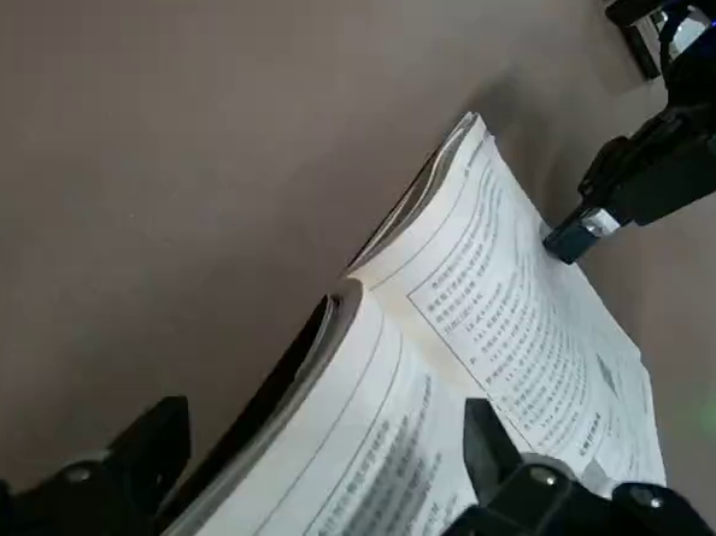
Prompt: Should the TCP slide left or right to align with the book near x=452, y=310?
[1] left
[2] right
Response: [2]

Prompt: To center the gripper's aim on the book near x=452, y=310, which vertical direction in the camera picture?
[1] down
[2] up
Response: [2]

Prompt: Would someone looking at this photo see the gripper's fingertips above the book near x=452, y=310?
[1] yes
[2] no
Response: [2]

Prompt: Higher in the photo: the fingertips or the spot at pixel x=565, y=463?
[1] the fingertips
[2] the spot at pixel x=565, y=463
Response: [1]

